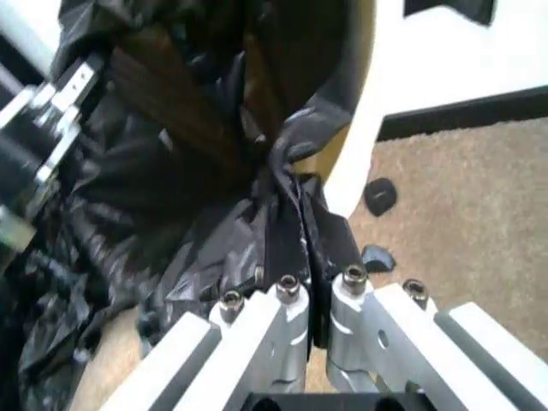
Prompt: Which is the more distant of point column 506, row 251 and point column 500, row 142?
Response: Point column 500, row 142

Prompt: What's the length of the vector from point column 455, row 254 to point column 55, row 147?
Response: Roughly 563 mm

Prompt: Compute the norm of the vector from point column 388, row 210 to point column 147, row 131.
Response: Roughly 472 mm

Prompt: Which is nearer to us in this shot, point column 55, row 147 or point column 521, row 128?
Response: Point column 55, row 147

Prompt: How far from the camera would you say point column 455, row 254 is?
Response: Roughly 483 mm

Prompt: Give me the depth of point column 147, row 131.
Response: Roughly 265 mm

